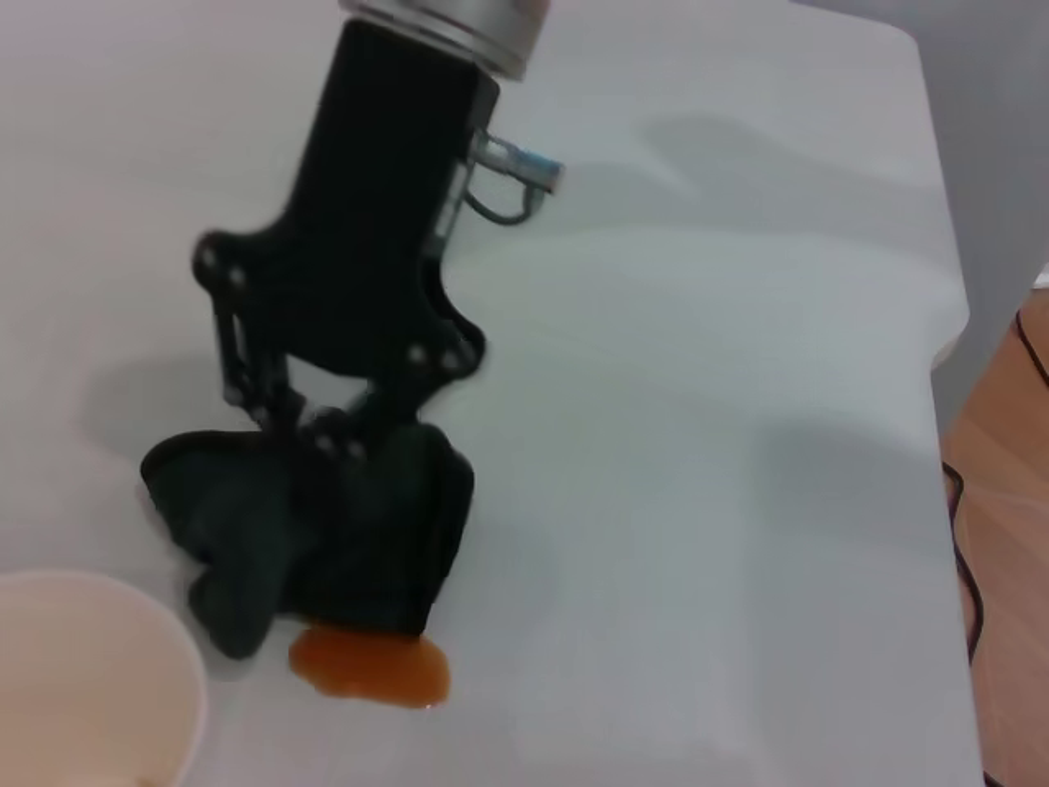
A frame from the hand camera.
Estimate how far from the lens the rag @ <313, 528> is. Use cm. 30.4 centimeters
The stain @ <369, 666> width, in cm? 2.1 centimeters
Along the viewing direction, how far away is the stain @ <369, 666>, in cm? 31.1 centimeters
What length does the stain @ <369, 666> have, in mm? 49 millimeters
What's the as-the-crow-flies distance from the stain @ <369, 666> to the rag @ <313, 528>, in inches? 1.8 inches
